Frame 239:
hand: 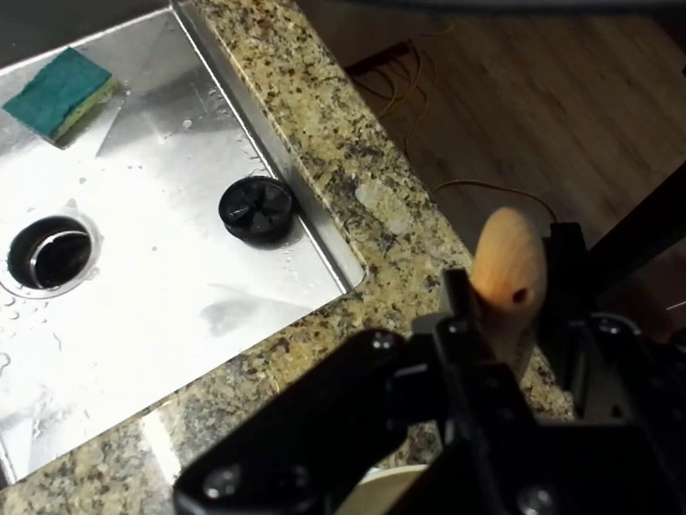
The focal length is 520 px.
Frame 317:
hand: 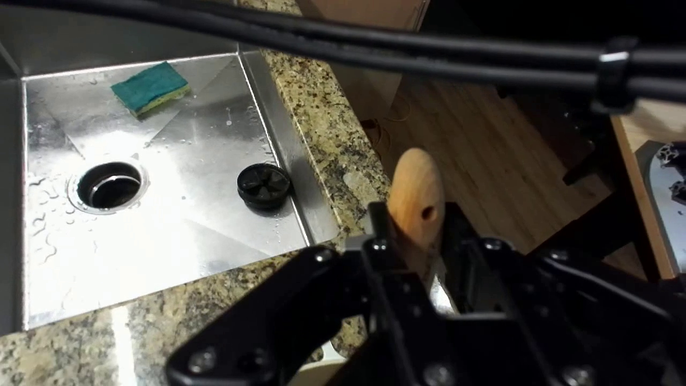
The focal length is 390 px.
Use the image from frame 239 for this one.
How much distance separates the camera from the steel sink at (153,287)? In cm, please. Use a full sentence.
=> The steel sink at (153,287) lies at roughly 60.3 centimeters from the camera.
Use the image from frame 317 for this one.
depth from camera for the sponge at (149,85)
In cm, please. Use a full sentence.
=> The camera sees the sponge at (149,85) at a depth of 71.1 centimeters.
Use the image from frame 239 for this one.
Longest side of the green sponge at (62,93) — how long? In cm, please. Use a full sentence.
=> Based on the photo, the length of the green sponge at (62,93) is estimated at 11.4 centimeters.
